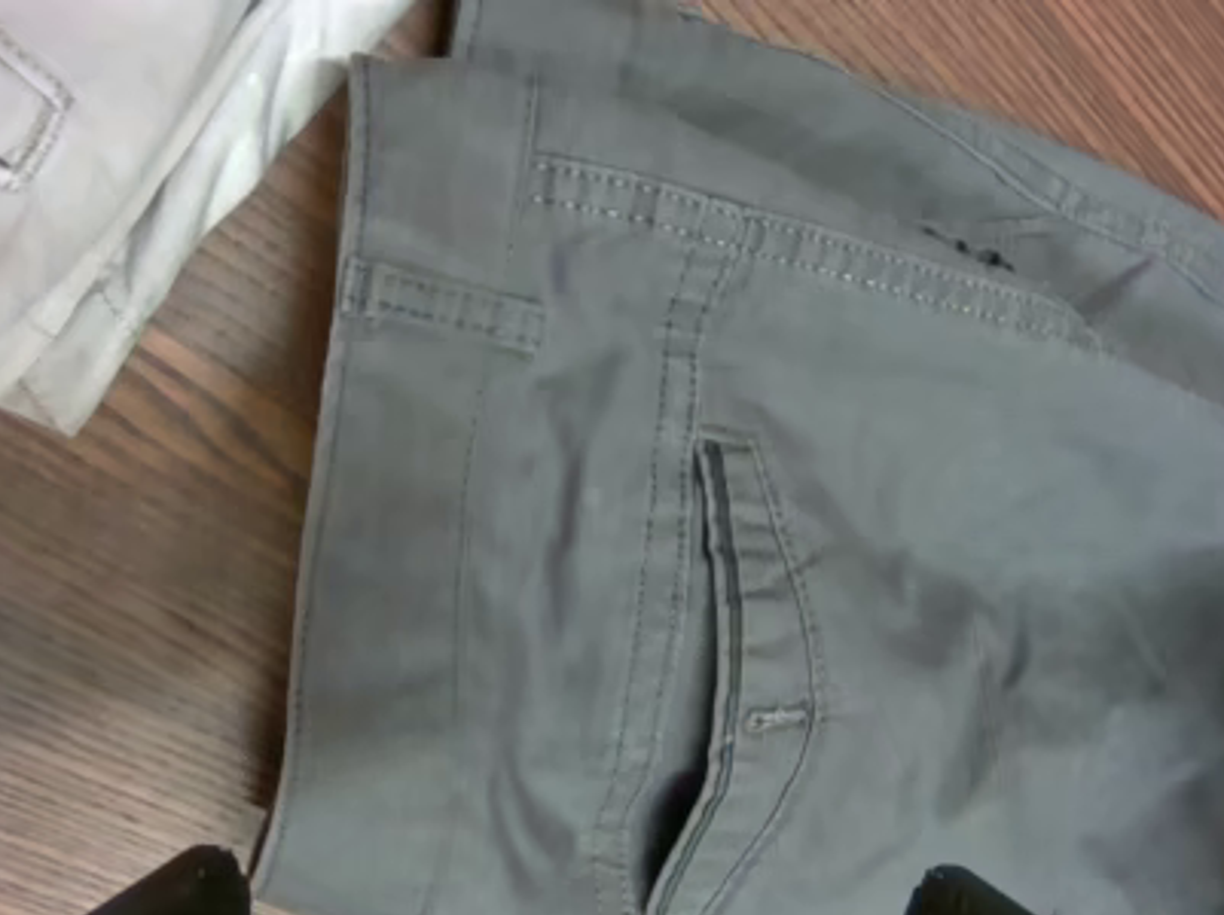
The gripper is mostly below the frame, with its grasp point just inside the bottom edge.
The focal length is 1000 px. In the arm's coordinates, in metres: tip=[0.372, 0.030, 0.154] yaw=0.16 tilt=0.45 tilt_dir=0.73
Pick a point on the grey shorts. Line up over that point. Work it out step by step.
Grey shorts: at (880, 474)
Where the gripper would land: (363, 599)
Error right in the picture ≈ 0.139 m
Error up in the picture ≈ 0.017 m
Picture right, in the arm's axes = (cos(yaw), sin(yaw)) = (cos(0.16), sin(0.16)) = (0.987, 0.159)
Picture up, in the arm's axes = (-sin(yaw), cos(yaw)) = (-0.159, 0.987)
Move = error right * picture right + error up * picture up = 0.139 * (0.987, 0.159) + 0.017 * (-0.159, 0.987) = (0.134, 0.039) m
Target = tip + move = (0.372, 0.030) + (0.134, 0.039) = (0.506, 0.069) m
Length of the move = sqrt(0.134^2 + 0.039^2) = 0.140 m
Lined up before moving (within 0.02 m)? 0.140 >= 0.02, so no
